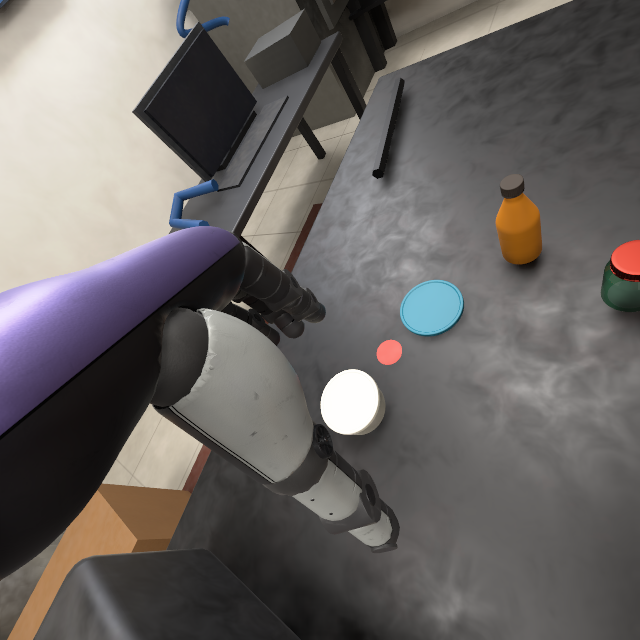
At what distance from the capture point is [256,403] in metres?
0.132

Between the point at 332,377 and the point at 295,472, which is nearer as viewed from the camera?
the point at 295,472

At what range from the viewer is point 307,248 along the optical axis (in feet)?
3.289

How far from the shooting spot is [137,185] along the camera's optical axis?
2449mm

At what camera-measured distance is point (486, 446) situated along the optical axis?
1.727 feet

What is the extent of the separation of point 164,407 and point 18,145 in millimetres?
2696

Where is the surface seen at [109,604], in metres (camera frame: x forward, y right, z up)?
(0.448, -0.284, -0.384)

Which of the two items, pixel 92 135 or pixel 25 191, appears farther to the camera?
pixel 92 135

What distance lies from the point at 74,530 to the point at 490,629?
1.708 meters

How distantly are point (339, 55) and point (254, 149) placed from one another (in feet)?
2.800

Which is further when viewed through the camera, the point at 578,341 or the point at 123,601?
the point at 578,341

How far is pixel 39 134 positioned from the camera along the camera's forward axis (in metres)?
2.004

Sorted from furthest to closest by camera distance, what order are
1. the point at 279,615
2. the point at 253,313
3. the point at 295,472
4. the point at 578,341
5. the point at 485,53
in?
the point at 485,53
the point at 279,615
the point at 578,341
the point at 253,313
the point at 295,472

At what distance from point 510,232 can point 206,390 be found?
0.596 metres

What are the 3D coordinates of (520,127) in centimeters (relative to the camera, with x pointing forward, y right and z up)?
(77.5, 46.8, 45.0)

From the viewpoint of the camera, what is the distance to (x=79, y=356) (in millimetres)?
86

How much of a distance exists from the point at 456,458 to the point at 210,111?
205.1cm

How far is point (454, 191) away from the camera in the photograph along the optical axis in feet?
2.609

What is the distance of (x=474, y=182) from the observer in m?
0.775

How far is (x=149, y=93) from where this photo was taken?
1.607m

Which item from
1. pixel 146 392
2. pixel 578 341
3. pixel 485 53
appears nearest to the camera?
pixel 146 392

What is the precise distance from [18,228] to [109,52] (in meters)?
1.332

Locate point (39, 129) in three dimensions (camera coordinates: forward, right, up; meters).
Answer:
(2.001, -1.692, 1.149)
